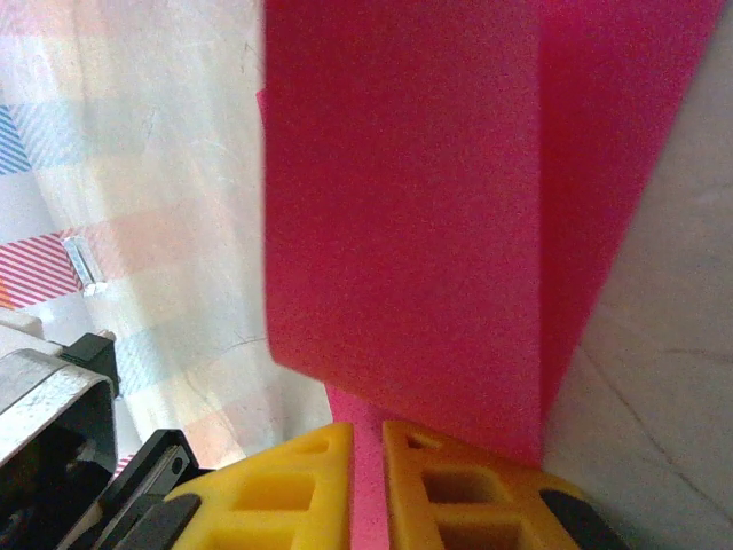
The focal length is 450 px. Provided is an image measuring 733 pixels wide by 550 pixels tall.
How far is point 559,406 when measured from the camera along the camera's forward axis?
0.061 meters

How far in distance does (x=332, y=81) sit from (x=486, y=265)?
38 mm

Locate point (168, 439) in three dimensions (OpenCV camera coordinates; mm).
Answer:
(-74, 63, 173)

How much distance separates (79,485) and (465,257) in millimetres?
122

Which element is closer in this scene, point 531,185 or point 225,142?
point 531,185

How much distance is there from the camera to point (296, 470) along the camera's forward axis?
0.071 metres

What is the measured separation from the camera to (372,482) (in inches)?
3.92

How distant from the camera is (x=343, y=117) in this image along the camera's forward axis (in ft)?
0.237

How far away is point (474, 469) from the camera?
0.231ft

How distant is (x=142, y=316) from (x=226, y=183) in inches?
7.95

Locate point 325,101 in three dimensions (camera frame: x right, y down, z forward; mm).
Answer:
(-6, -29, 74)

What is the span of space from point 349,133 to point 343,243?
2.0 centimetres

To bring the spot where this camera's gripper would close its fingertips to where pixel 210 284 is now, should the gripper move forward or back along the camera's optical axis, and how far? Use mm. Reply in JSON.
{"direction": "forward", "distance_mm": 67}

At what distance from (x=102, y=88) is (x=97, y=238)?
0.559 ft

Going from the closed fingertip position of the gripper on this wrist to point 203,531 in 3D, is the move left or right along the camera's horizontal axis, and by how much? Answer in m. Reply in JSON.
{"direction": "left", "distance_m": 0.021}

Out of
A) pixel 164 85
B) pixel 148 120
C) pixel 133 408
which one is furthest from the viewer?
pixel 133 408

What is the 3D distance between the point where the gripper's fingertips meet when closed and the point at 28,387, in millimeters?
76

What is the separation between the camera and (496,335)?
0.063 meters

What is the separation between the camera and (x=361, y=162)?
0.072 meters

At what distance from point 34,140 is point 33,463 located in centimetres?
44.8

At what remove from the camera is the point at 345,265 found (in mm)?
84

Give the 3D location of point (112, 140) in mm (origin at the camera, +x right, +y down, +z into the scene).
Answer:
(-112, -61, 201)

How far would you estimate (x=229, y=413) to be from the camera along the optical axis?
197 mm

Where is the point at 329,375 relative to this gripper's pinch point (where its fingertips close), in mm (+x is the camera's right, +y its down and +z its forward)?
(-9, -13, 9)

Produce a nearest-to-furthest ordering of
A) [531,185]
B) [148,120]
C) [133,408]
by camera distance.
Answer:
[531,185]
[148,120]
[133,408]

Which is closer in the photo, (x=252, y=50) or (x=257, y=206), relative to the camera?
(x=252, y=50)

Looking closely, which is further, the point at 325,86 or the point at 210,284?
the point at 210,284
